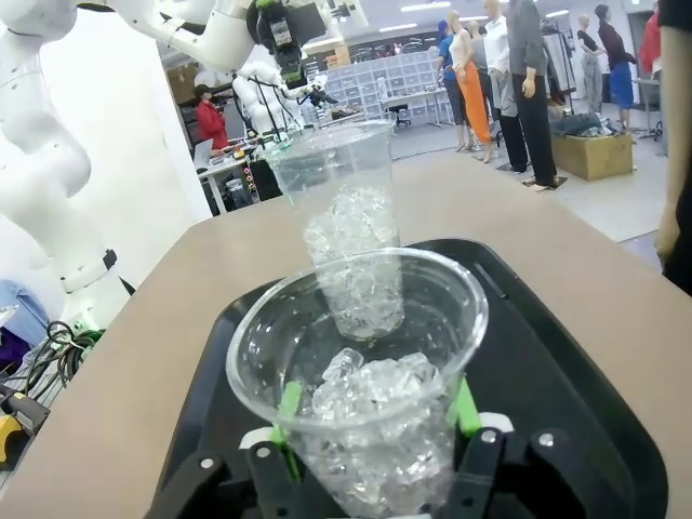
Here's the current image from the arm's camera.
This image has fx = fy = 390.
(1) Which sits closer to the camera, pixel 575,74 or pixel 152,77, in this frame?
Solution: pixel 152,77
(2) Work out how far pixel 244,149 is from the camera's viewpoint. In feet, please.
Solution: 9.4 feet
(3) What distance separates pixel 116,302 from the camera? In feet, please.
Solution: 2.2 feet
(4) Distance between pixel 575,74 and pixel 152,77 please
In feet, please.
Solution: 17.4 feet
